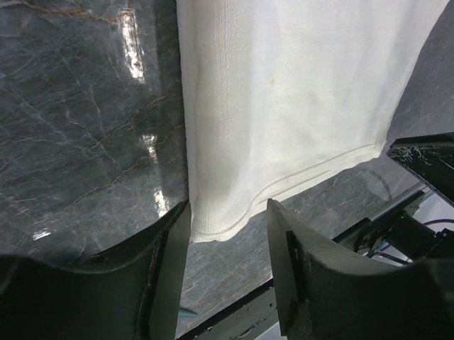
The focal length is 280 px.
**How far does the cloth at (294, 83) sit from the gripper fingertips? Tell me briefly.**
About 9.6 cm from the cloth at (294, 83).

